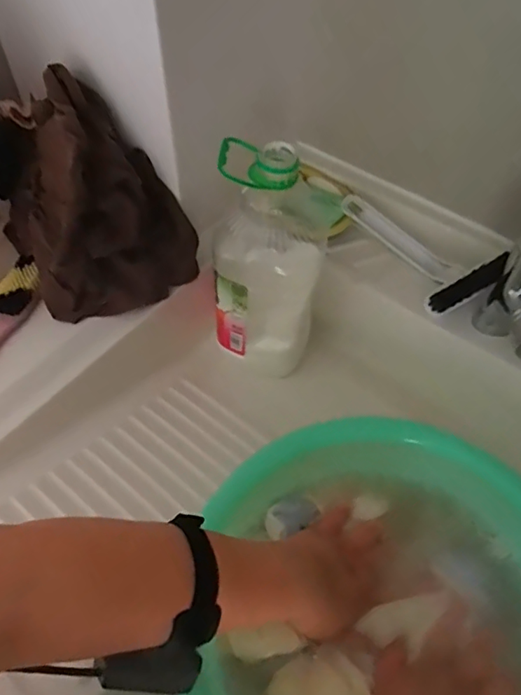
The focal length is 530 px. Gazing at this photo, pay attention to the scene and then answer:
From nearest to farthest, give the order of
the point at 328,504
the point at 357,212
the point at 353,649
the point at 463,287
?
the point at 353,649 → the point at 328,504 → the point at 463,287 → the point at 357,212

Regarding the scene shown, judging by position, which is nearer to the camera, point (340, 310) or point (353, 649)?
point (353, 649)

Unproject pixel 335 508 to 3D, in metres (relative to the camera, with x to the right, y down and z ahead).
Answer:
(0.075, 0.163, 0.539)

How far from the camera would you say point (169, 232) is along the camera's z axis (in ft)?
1.99

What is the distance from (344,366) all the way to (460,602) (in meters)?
0.29

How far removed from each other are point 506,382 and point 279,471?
28.5cm

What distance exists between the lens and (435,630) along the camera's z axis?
1.578ft

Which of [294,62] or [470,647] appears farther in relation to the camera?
[294,62]

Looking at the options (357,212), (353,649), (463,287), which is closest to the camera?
(353,649)

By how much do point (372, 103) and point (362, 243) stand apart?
19.2cm

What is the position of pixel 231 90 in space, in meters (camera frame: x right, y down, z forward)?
(-0.036, -0.320, 0.664)

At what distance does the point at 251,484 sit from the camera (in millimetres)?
503

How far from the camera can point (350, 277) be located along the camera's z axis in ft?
2.17

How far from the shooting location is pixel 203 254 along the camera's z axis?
67.4 cm

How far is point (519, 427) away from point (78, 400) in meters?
0.49

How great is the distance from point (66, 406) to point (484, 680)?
0.47 m

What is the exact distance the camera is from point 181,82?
0.63 m

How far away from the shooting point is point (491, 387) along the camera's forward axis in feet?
2.00

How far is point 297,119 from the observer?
27.95 inches

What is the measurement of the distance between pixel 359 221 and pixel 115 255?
30.6 centimetres

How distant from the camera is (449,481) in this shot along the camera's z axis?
0.55m

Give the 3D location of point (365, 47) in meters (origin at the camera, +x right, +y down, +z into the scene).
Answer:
(0.132, -0.378, 0.670)
